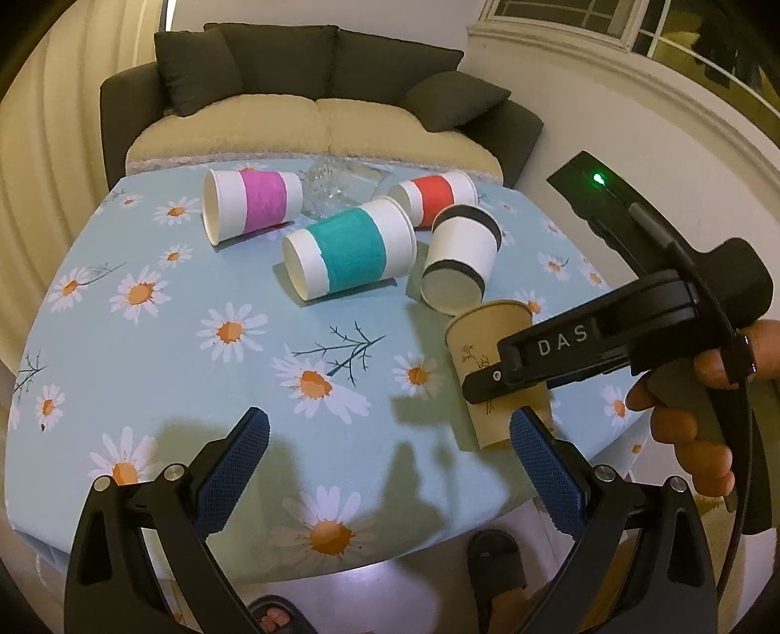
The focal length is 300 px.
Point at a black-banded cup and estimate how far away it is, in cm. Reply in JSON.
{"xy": [461, 258], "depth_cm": 23.4}
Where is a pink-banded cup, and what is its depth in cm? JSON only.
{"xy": [251, 205], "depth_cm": 23.0}
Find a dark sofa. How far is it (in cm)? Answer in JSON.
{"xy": [312, 92], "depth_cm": 87.9}
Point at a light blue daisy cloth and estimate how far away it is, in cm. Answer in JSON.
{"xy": [146, 351], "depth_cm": 16.5}
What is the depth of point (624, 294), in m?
0.082
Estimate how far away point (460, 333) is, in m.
0.198
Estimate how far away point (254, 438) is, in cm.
9.6
